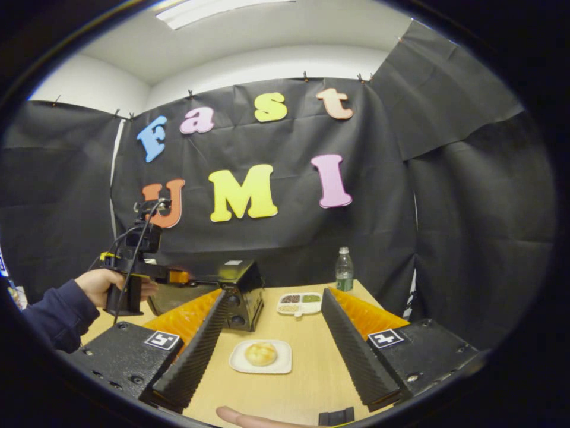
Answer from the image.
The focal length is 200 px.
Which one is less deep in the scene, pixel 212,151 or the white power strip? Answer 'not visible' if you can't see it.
not visible
Do you see a round golden bun anywhere? Answer yes or no.
yes
Tell me the distance between pixel 268,301 and pixel 175,129. [inches]
48.4 in
How far back from the lens is pixel 306,185 (inches)?
36.7 in
